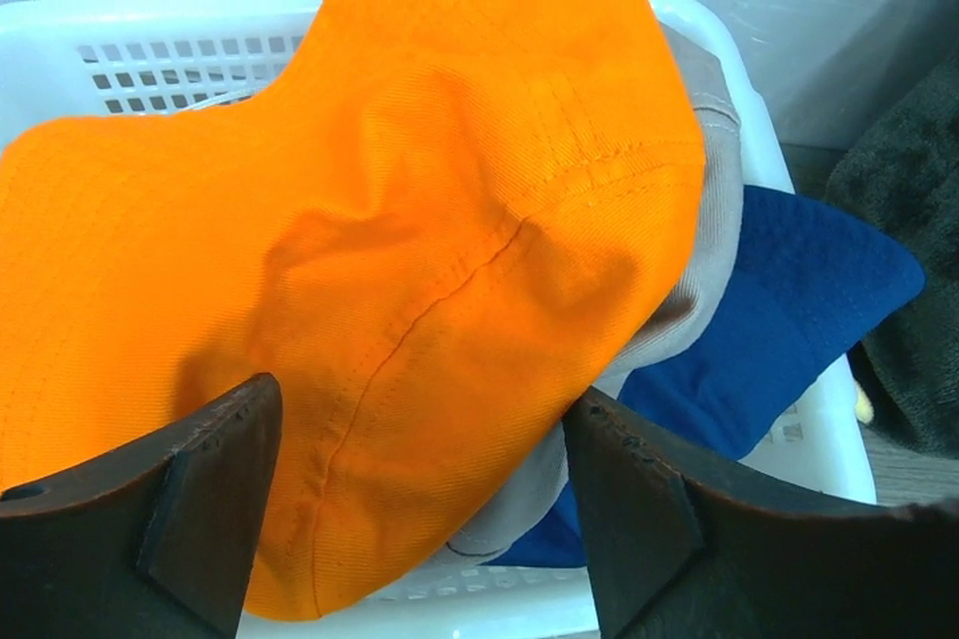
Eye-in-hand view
**right shift needed to reach the white basket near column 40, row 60?
(A) No
(B) Yes**
A

**Along the approach vector, what's the offset from the TCP to the white basket?
(A) 0.709 m
(B) 0.437 m
(C) 0.269 m
(D) 0.166 m**
D

